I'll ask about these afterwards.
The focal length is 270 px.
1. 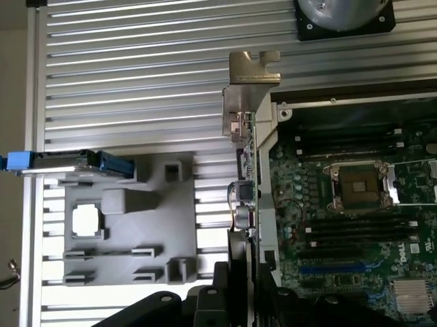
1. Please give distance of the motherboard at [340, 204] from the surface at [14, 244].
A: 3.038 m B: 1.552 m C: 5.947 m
B
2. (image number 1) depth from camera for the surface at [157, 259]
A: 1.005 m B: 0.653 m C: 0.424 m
C
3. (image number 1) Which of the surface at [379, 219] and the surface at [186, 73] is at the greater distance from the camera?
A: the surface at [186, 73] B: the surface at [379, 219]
A
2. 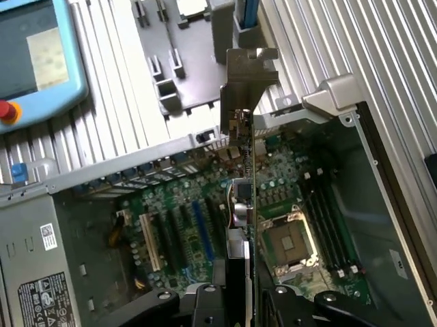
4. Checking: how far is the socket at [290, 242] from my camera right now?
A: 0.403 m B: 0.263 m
A
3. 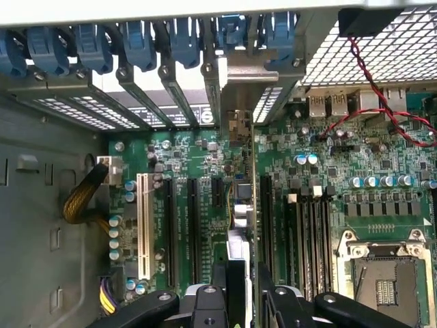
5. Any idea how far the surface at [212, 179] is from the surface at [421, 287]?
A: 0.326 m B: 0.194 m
B
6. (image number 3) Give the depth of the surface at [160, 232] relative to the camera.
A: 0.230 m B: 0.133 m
A
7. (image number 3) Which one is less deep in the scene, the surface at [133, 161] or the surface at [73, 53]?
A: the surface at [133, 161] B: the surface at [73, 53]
B
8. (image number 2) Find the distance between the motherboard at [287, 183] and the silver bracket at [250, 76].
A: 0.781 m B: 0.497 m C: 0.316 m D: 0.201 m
C
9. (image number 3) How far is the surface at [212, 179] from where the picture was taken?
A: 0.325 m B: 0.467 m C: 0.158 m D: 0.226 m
D
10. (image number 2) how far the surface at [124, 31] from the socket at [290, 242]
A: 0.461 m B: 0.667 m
A
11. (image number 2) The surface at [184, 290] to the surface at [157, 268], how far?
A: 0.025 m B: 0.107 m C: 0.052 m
C
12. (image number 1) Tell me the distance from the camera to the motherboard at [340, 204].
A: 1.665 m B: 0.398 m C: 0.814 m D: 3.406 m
B
